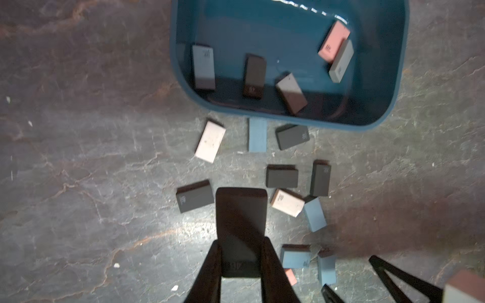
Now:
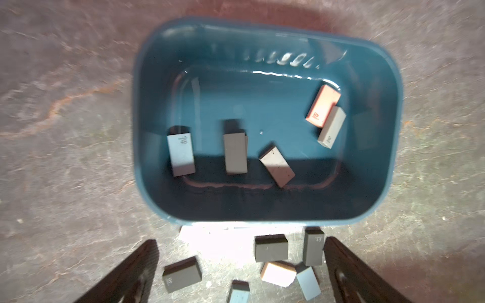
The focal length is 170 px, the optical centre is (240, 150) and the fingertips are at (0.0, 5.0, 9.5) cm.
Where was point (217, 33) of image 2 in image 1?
out of view
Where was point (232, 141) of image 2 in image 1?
[253, 61]
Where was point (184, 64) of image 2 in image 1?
out of view
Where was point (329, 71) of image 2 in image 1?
[342, 6]
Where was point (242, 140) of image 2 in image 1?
[262, 62]
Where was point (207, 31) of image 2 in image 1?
out of view
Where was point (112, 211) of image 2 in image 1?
[129, 123]
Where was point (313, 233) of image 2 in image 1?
[321, 164]
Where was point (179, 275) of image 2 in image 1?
[192, 194]
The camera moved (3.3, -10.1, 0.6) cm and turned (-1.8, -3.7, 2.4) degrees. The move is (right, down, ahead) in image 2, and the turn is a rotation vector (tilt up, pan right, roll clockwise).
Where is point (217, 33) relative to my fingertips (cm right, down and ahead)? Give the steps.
Same point in image 1: out of view, so can't triangulate
Estimated depth ≈ 14.5 cm
Right of the camera ≈ -2.0 cm
Down from the camera ≈ -9.3 cm
Offset = (right, down, depth) - fingertips = (-2.0, -9.3, 14.5) - (0.0, 5.0, 9.5) = (-2.0, -14.3, 5.0) cm
If I closed now, would that point be between the fingertips? no
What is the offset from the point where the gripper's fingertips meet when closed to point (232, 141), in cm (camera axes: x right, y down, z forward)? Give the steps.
Same point in image 1: (253, 61)
Lens distortion: small
With the camera's turn undone = (253, 61) rotated by (1.8, 3.7, -2.4) degrees = (260, 53)
Parallax in y = 53 - 141 = -88 px
Pixels from centre = 53 - 150 = -97 px
Depth = (focal length · move down - pixels from centre · move ahead) / parallax = (170 · (-10.1) - (-97) · 0.6) / (-88) = (-1717 - (-58.2)) / (-88) = -1658.8 / (-88) = 18.8 cm
Right of the camera = (x - centre x) · depth / focal length = (232 - 240) · 18.8 / 170 = -0.9 cm
Down from the camera = (y - centre y) · depth / focal length = (141 - 150) · 18.8 / 170 = -1.0 cm
Offset = (right, down, depth) - fingertips = (-0.9, -1.0, 18.8) - (0.0, 5.0, 9.5) = (-0.9, -6.0, 9.3) cm
If I closed now, would that point be between the fingertips? no
